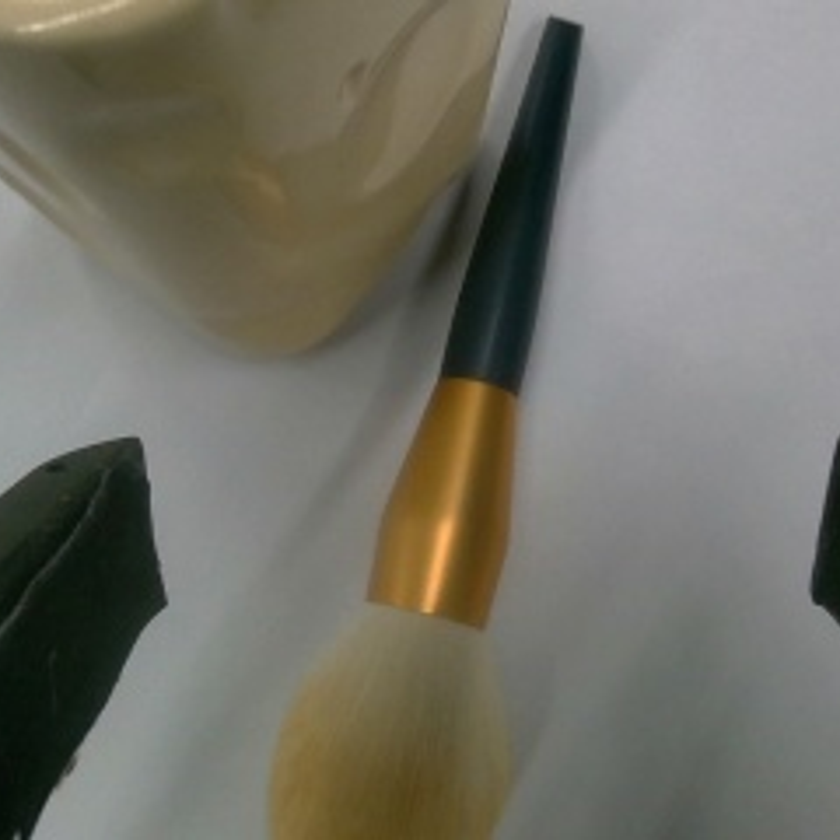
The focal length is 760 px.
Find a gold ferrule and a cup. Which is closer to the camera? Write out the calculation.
Gold ferrule: at (446, 523), depth ≈ 13.7 cm
Cup: at (232, 134), depth ≈ 8.0 cm
Comparison: 8.0 < 13.7
Closer: cup
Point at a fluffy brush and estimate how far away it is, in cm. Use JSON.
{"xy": [393, 743], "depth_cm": 11.8}
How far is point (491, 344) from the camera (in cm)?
15.0
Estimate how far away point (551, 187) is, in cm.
16.5
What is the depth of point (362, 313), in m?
0.170
